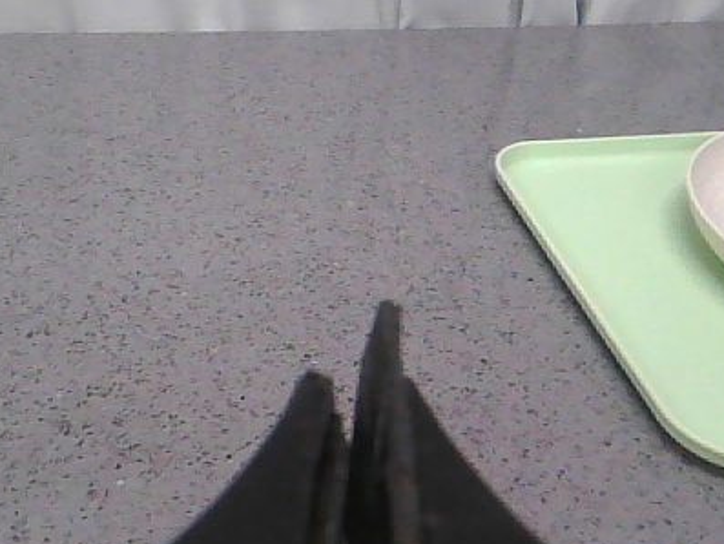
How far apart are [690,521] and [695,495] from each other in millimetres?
13

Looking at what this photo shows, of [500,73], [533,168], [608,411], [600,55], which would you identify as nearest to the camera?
[608,411]

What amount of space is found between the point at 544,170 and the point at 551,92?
0.133m

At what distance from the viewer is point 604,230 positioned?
491 millimetres

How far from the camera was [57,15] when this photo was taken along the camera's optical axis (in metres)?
0.687

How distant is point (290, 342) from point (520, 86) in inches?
13.40

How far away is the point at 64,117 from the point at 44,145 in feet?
0.125

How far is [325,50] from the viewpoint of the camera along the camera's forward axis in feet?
2.290

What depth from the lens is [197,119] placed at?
583 mm

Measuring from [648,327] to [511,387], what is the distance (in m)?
0.083

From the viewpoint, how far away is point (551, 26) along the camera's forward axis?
0.772m

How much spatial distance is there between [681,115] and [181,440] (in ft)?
1.461

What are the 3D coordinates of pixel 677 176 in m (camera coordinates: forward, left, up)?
(0.551, -0.195, 0.059)

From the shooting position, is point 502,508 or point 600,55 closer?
point 502,508

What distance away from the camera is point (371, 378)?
0.122 m

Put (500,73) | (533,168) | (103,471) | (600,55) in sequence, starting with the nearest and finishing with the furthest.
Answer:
(103,471) < (533,168) < (500,73) < (600,55)

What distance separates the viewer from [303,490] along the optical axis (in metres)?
0.088

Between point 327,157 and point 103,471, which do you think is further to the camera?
point 327,157

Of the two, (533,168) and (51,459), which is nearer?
(51,459)

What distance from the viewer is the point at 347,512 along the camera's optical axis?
0.113 m

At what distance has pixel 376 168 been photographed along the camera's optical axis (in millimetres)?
541

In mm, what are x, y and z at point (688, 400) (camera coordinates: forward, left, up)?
(383, -139, -54)

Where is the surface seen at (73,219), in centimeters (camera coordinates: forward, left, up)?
(47.7, 15.3, 2.8)
